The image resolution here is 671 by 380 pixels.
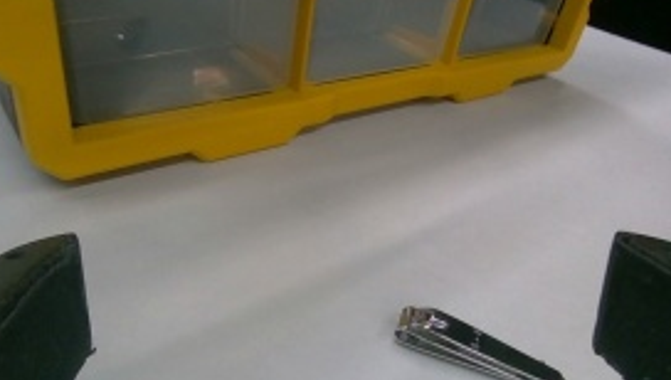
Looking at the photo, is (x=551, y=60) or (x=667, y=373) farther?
(x=551, y=60)

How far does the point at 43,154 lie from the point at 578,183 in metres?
0.27

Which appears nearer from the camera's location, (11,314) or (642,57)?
(11,314)

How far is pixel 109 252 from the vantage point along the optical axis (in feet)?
0.66

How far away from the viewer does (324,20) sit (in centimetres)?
28.5

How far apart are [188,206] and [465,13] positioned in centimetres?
21.6

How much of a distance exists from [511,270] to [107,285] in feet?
0.54

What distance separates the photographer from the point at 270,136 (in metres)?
0.28

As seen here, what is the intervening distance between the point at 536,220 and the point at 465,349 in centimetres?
11.1

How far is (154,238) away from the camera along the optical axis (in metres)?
0.21

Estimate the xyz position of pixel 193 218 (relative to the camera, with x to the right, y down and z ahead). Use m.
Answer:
(-0.061, 0.012, 0.226)

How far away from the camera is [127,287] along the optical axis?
7.38 inches

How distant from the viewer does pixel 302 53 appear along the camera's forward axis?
0.28 m

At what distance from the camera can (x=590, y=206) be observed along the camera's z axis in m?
0.29

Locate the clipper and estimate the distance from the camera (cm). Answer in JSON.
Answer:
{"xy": [479, 351], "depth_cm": 18.1}

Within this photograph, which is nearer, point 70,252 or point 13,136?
point 70,252

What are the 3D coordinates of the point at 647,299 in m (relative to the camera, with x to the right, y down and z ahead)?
(0.047, 0.017, 0.084)

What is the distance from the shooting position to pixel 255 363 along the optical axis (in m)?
0.17
